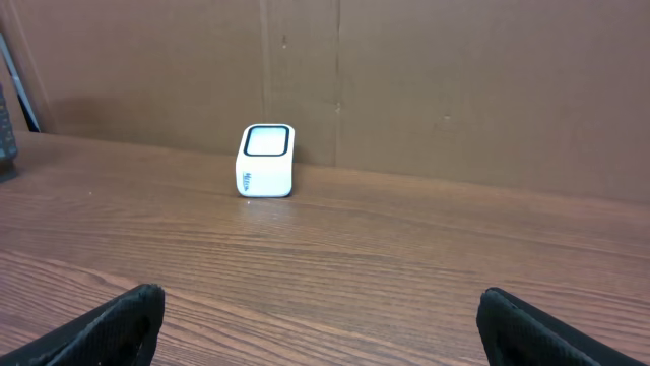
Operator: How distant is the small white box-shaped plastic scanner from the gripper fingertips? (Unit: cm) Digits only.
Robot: 44.5
